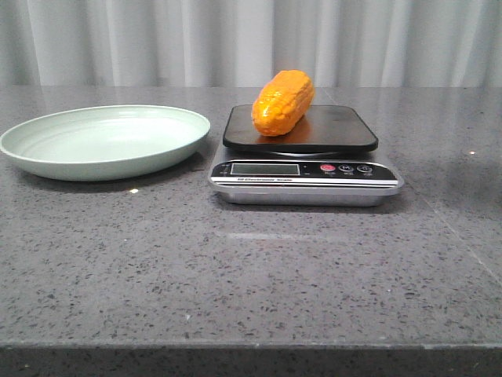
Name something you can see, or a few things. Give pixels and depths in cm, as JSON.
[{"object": "orange corn cob", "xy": [281, 104], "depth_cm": 31.7}, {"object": "white pleated curtain", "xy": [44, 43], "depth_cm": 73.6}, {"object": "silver black kitchen scale", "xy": [252, 168], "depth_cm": 32.2}, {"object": "pale green plate", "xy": [65, 145], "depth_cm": 42.5}]
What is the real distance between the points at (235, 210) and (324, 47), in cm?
54.6
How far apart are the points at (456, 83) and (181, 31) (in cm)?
55.7
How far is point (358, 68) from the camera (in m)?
0.817
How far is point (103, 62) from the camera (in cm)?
82.9
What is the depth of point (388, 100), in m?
0.769
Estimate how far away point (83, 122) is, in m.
0.462
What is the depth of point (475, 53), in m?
0.736
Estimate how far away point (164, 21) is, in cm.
79.7
